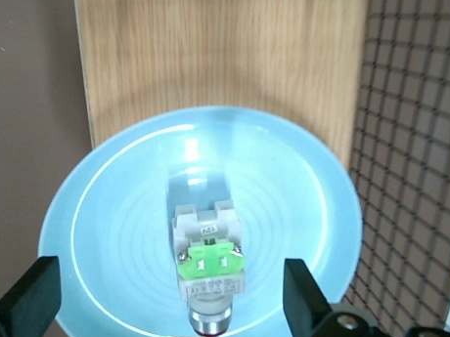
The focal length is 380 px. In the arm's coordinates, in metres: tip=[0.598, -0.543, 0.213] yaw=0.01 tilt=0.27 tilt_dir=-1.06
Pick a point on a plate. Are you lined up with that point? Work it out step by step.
Plate: at (292, 190)
Spot straight below the gripper: (164, 214)
Offset right in the image ≈ 0.074 m
Offset up in the image ≈ 0.009 m
Image right, in the arm's axes = (cos(yaw), sin(yaw)) = (cos(0.01), sin(0.01)) = (1.000, 0.010)
Image up, in the arm's axes = (-sin(yaw), cos(yaw)) = (-0.010, 1.000)
Move = offset right × image right + offset up × image up = 0.074 × (1.000, 0.010) + 0.009 × (-0.010, 1.000) = (0.074, 0.010) m
Goal = tip + move = (0.598, -0.543) + (0.074, 0.010) = (0.672, -0.533) m
Distance to move = √(0.074² + 0.010²) = 0.075 m
Lined up (within 0.02 m)? 0.075 ≥ 0.02, so no
